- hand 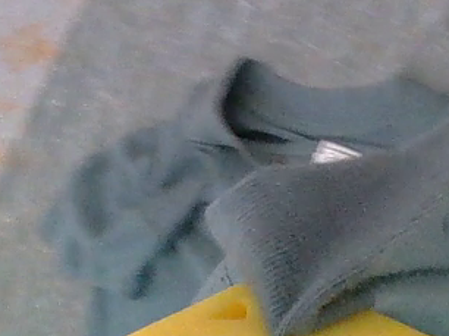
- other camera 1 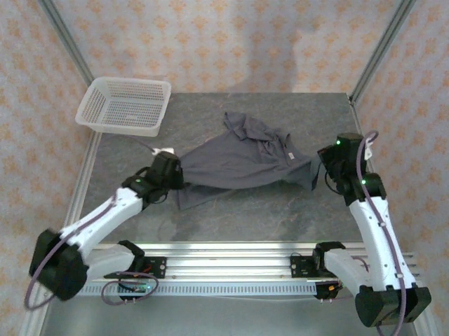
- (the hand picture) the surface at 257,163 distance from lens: 397 mm
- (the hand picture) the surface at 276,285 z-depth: 80 mm
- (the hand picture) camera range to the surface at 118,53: 544 mm
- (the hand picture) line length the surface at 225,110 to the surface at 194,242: 107 mm
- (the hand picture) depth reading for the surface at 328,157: 370 mm
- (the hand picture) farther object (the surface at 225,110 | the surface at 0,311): The surface at 0,311
